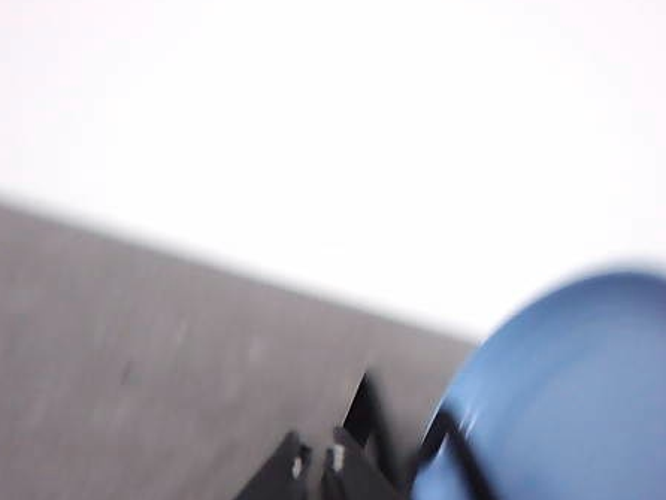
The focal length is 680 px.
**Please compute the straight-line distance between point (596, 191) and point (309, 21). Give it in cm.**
approximately 34.7 cm

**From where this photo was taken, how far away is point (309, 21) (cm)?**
approximately 64.8 cm

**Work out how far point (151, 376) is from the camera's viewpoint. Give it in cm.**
approximately 46.9 cm

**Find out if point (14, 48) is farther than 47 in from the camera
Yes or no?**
no

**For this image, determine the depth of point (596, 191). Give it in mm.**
approximately 733 mm

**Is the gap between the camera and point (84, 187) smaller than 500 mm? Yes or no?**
no

